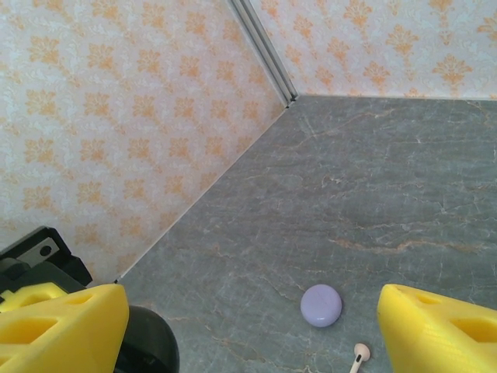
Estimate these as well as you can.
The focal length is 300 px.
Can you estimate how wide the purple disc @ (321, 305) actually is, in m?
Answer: 0.048 m
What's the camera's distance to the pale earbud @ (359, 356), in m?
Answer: 0.305 m
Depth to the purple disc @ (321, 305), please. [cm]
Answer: 35.2 cm
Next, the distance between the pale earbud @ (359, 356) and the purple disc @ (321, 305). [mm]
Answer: 64 mm
